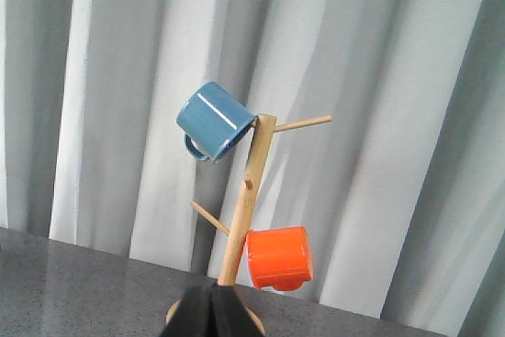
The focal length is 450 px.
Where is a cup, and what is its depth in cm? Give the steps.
Position in the image: (214, 119)
Endpoints: (186, 103), (234, 144)
Size in the image = √((234 − 186)² + (144 − 103)²) = 63 px
True size ≈ 6.9 cm
Distance from the camera = focal length × true size / size in the image = 450 × 6.9 / 63 = 49.3 cm
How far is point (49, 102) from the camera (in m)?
0.699
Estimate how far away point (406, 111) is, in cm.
59.2
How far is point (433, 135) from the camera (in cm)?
59.1
